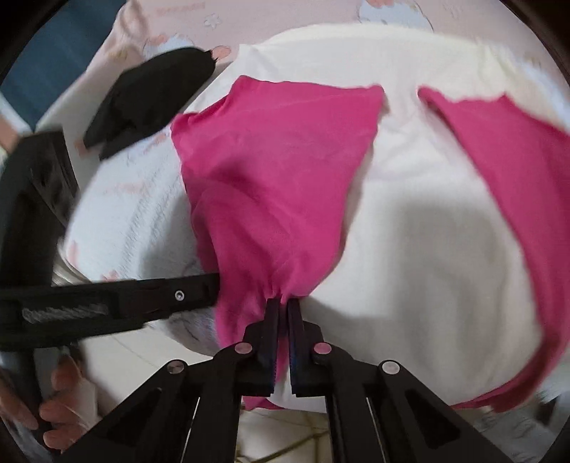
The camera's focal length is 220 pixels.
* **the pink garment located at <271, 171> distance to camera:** 16.7 cm
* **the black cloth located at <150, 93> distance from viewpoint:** 24.4 cm
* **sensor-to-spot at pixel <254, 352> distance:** 7.7 cm
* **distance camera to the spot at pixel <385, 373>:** 6.1 cm
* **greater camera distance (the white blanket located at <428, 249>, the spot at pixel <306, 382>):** The white blanket located at <428, 249>
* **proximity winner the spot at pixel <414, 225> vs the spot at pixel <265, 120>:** The spot at pixel <414, 225>
